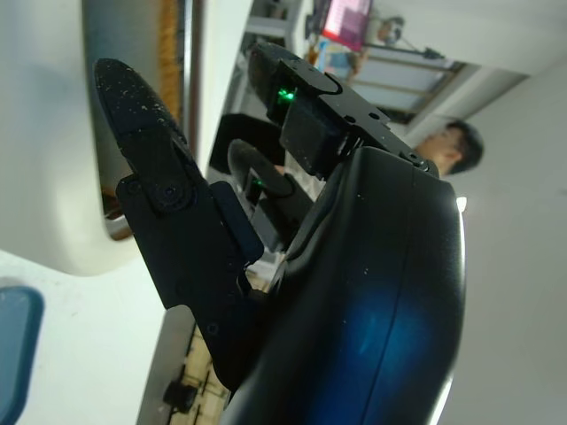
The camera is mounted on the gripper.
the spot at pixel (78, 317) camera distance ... 33.0 centimeters
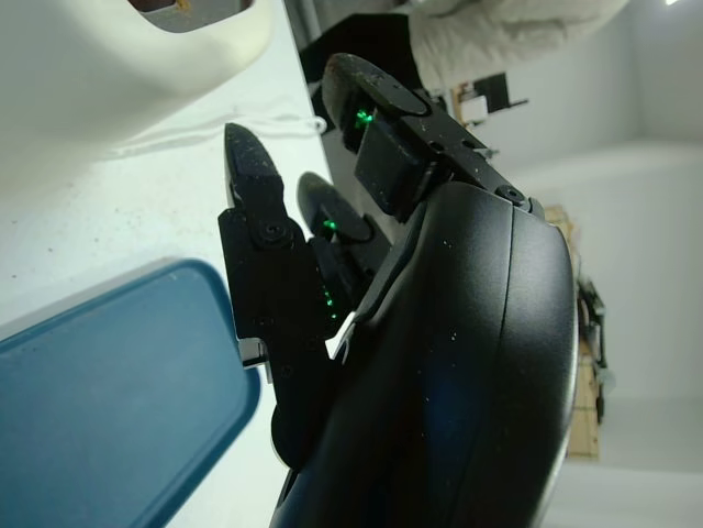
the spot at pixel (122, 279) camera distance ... 23.4 centimeters
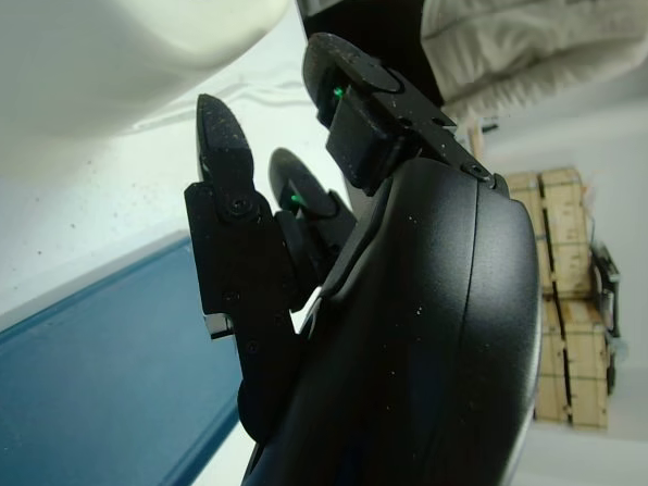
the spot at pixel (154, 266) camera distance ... 23.7 centimeters
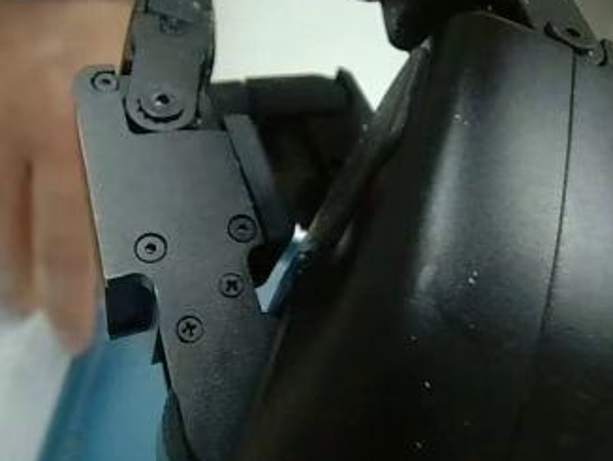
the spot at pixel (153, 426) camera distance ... 21.7 centimeters
